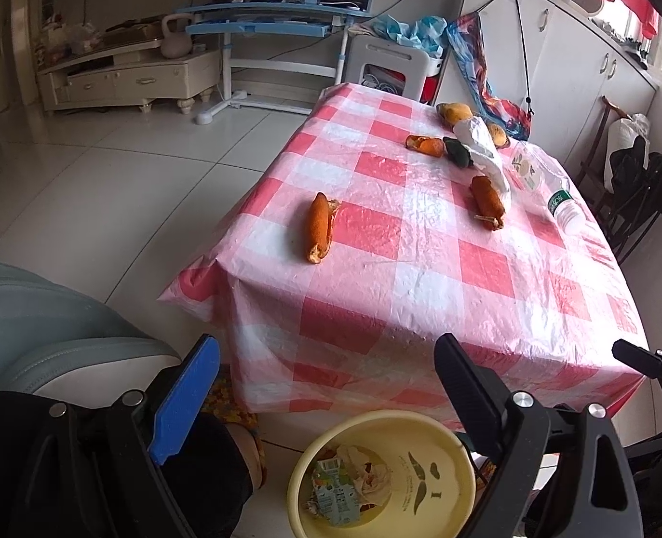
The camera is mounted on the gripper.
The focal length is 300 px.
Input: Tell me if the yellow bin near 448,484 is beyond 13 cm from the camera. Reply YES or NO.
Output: YES.
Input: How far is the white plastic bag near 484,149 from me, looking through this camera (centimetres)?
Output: About 31.0 cm.
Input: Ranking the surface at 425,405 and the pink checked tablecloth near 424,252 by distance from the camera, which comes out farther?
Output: The surface at 425,405.
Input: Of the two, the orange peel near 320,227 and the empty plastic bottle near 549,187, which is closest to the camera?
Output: The orange peel.
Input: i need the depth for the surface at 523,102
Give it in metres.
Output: About 0.975 m.
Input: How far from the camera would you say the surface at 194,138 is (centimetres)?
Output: About 110.0 cm.
